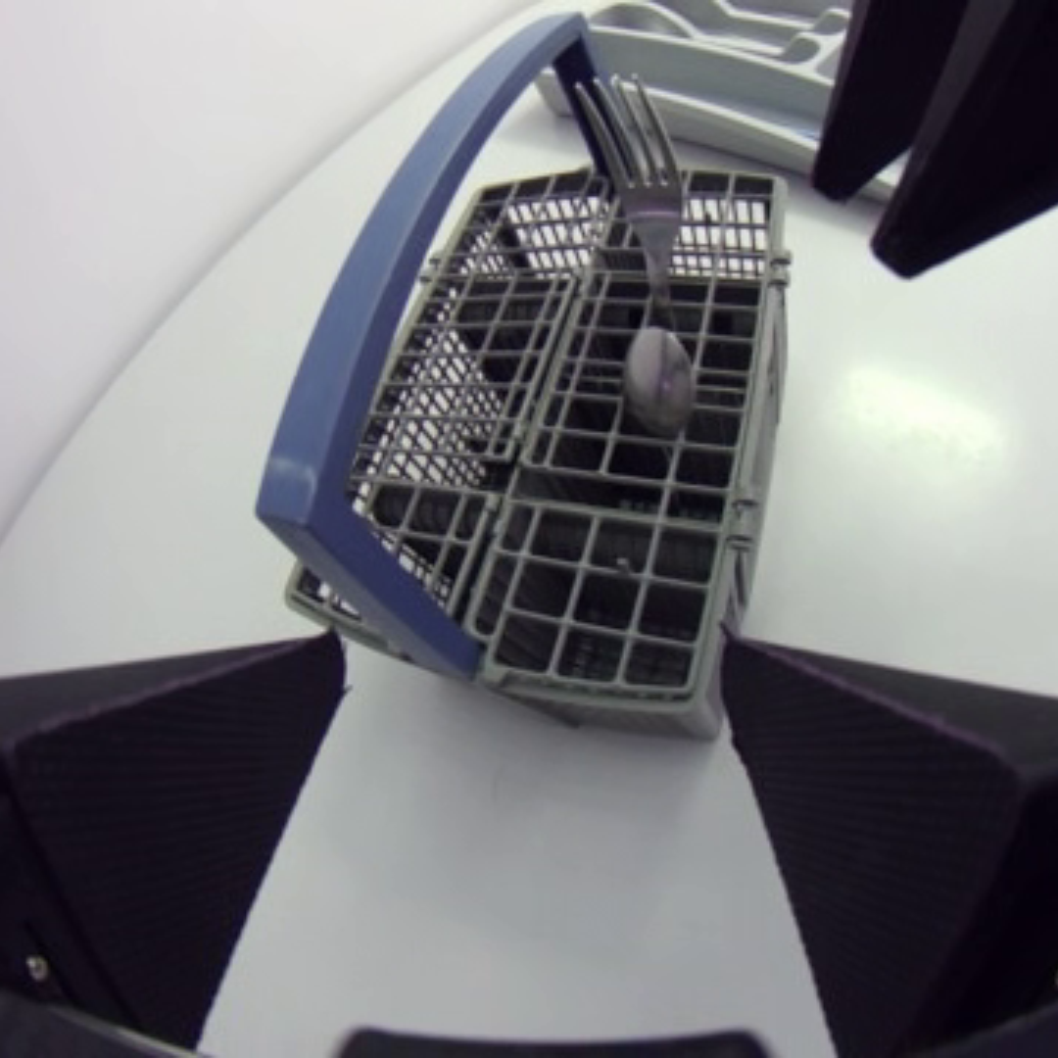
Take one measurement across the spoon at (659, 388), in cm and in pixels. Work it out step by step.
Physical size ~ 3.5 cm
Opposite edges: (659, 327), (659, 436)
Size in the image = 436 - 327 = 109 px
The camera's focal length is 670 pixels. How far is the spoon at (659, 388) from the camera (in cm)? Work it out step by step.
Distance = focal length * physical size / size in the image = 670 * 3.5 / 109 = 21.5 cm
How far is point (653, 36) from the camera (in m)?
0.462
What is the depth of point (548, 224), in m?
0.279
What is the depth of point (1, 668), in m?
0.441
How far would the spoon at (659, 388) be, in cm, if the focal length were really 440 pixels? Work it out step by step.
Distance = focal length * physical size / size in the image = 440 * 3.5 / 109 = 14.1 cm
